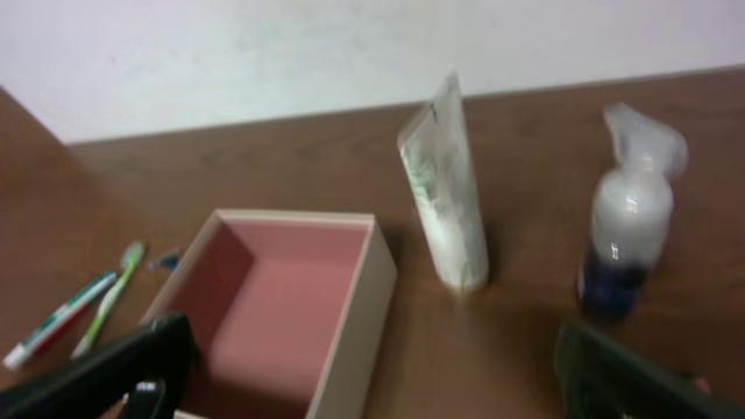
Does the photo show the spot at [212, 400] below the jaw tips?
Yes.

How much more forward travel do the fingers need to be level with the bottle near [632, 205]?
The bottle near [632, 205]: 14.6 cm.

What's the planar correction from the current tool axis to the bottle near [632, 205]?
It's 16.6 cm to the right and 2.6 cm down in the gripper's frame.

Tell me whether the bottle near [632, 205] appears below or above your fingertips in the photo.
In the photo, the bottle near [632, 205] is above the fingertips.

